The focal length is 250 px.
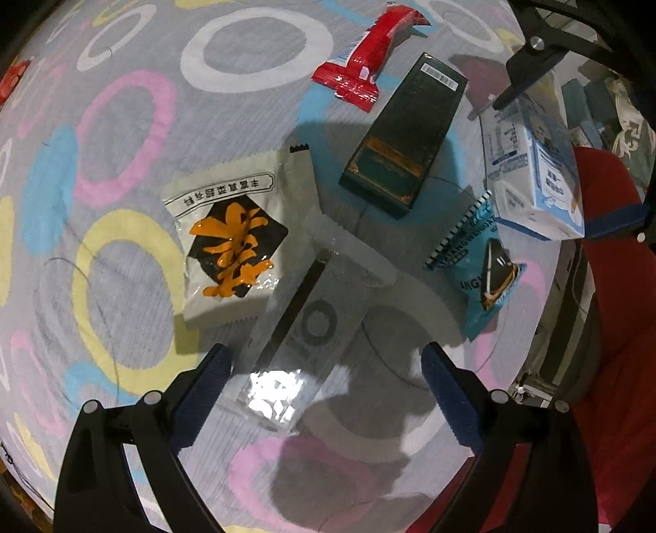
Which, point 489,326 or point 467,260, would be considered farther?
point 489,326

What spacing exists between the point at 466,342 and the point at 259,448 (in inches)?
5.18

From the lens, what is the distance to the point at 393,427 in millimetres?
121

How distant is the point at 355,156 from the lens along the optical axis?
102mm

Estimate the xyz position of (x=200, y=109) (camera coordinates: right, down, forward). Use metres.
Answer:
(-0.072, -0.095, 0.108)

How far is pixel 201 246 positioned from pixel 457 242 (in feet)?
0.365

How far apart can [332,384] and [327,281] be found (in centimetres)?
5.3

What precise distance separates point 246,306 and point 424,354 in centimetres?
8.6

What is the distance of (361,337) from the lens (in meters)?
0.119

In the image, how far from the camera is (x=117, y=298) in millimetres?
104

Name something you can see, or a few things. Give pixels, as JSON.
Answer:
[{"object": "clear wrapper", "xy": [304, 328]}]

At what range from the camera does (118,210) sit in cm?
10.3

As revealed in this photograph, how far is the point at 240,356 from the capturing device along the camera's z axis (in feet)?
0.356

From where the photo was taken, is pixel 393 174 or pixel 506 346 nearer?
pixel 393 174

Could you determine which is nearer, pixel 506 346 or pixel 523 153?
pixel 523 153

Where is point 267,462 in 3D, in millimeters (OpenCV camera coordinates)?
(-34, 108, 114)

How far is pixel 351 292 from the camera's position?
0.107 metres

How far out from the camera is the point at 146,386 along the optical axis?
0.349 ft
